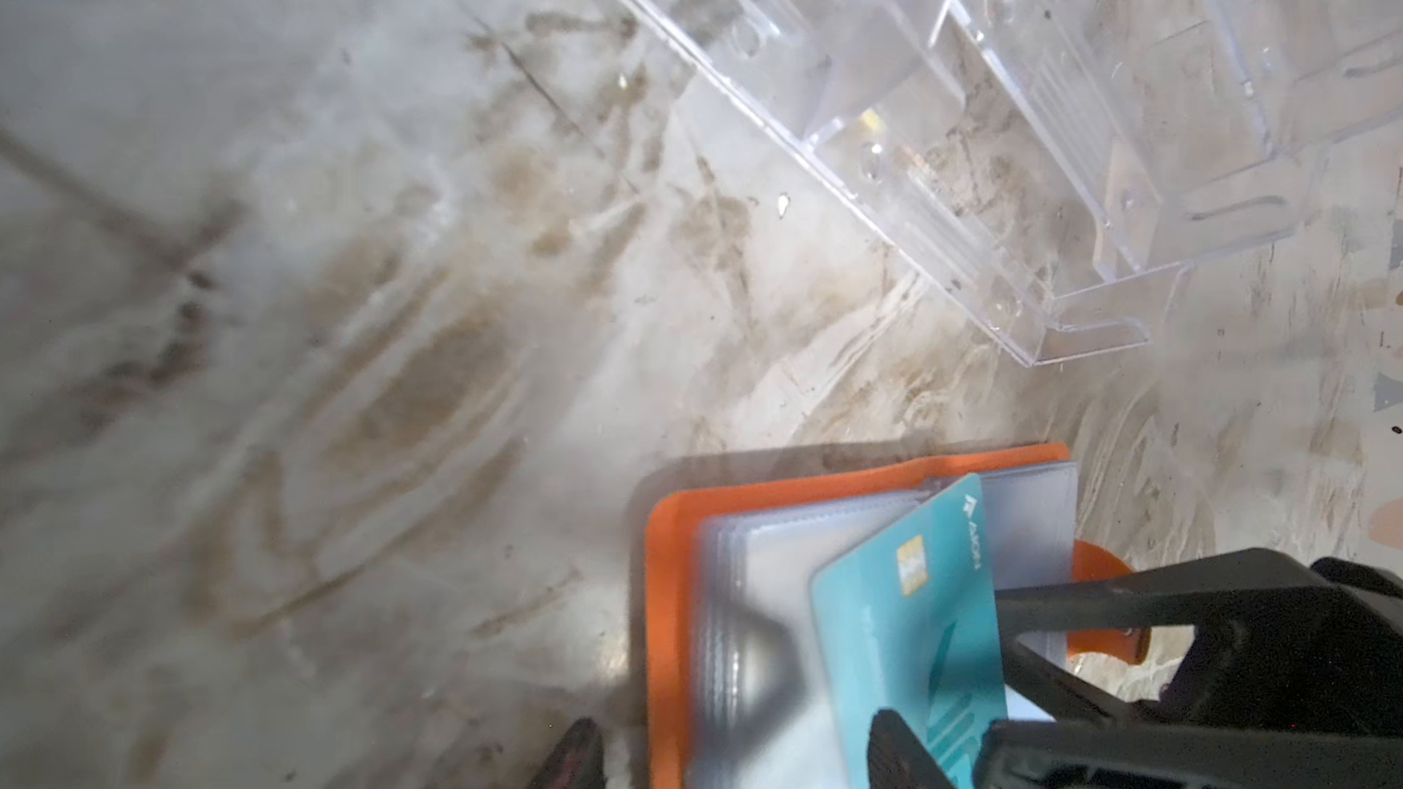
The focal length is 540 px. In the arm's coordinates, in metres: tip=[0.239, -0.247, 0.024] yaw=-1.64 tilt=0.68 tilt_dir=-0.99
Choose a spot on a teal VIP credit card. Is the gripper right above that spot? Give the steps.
Teal VIP credit card: pixel (906, 620)
Spot straight below the gripper: (712, 737)
Gap right in the image ~ 0.045 m
Gap up in the image ~ 0.013 m
Image right, in the arm's axes = (cos(yaw), sin(yaw)) = (cos(-1.64), sin(-1.64)) = (-0.069, -0.998)
Image up, in the arm's axes = (-sin(yaw), cos(yaw)) = (0.998, -0.069)
Move = gap right * image right + gap up * image up = 0.045 * (-0.069, -0.998) + 0.013 * (0.998, -0.069) = (0.010, -0.046) m
New position = tip + move = (0.239, -0.247) + (0.010, -0.046) = (0.249, -0.293) m
Length of the move = sqrt(0.010**2 + (-0.046)**2) = 0.047 m
Lined up (within 0.02 m)? 0.047 >= 0.02, so no
